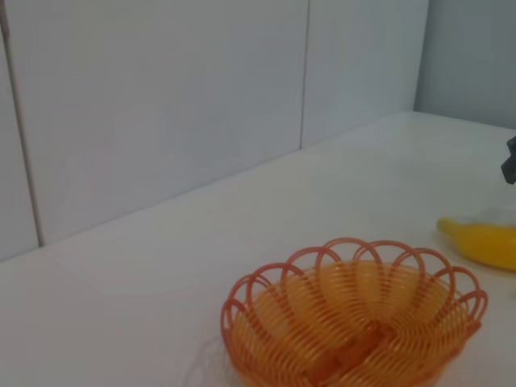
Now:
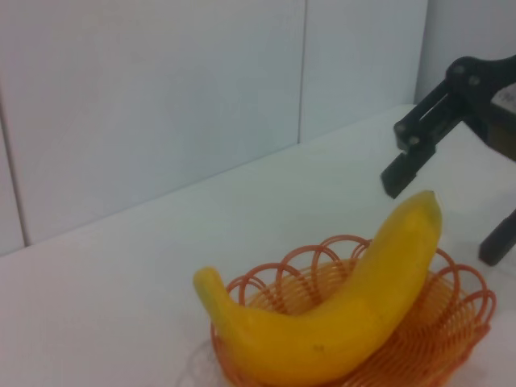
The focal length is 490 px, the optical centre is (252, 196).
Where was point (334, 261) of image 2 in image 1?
[336, 262]
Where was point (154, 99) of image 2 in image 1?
[164, 105]
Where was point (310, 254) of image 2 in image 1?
[313, 255]
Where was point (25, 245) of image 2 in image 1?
[39, 245]
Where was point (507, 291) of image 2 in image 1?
[500, 293]
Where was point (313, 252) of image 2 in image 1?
[316, 253]
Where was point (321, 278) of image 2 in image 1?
[324, 278]
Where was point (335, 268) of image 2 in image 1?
[338, 268]
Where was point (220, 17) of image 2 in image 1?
[228, 27]
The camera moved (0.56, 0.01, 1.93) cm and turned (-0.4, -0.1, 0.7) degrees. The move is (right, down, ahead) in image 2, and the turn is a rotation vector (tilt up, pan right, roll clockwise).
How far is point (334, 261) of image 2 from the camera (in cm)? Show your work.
Same point in image 1: (336, 262)
Lens distortion: small
With the camera's turn undone = (336, 262) rotated by (0.4, 0.1, -0.7) degrees = (338, 258)
Parallax in x = 338 - 334 = 4 px, too small to triangulate
Depth by eye ≈ 33.6 cm
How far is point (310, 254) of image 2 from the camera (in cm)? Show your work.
Same point in image 1: (313, 255)
Lens distortion: small
With the camera's turn undone = (313, 255) rotated by (0.4, 0.1, -0.7) degrees = (315, 251)
Parallax in x = 315 - 310 = 5 px, too small to triangulate
Depth by eye ≈ 41.5 cm
